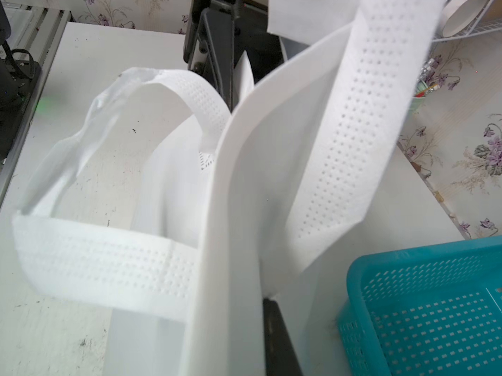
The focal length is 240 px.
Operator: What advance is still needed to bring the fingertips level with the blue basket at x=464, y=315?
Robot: Approximately 6.6 inches.
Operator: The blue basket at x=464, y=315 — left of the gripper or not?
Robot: no
